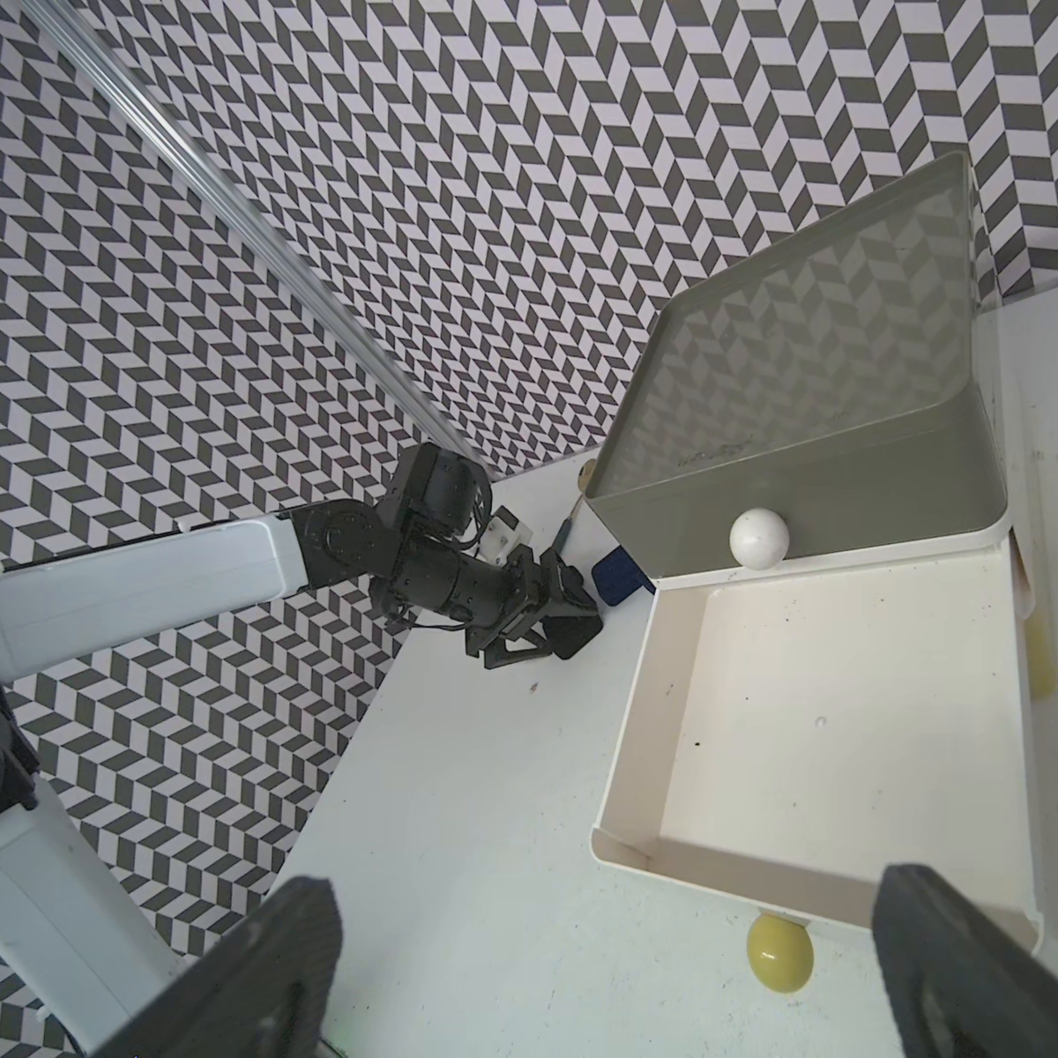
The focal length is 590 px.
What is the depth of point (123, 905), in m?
0.333
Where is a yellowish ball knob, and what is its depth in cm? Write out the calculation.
Pixel: (767, 938)
Edge pixels: (746, 944), (813, 966)
Apparent span = √((813 − 746)² + (966 − 944)²) = 71 px
Real span ≈ 2.9 cm
Depth = focal length × real span ÷ apparent span = 590 × 2.9 ÷ 71 = 24.1 cm
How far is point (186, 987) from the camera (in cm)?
6.8
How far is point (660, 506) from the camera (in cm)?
31.1
